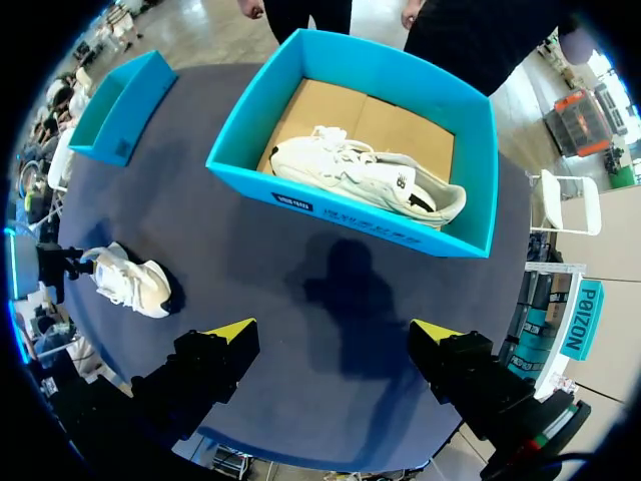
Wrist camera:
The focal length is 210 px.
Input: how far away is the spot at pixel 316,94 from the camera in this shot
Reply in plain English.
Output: 34.5 centimeters.
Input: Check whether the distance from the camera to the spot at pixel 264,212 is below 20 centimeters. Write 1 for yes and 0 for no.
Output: 0
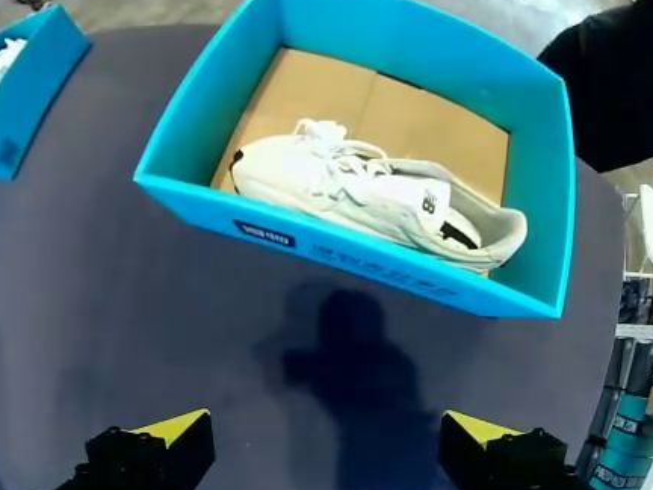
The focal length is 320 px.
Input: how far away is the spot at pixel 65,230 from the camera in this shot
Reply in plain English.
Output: 33.6 centimeters.
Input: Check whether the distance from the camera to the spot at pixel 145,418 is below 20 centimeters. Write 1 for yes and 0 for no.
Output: 0
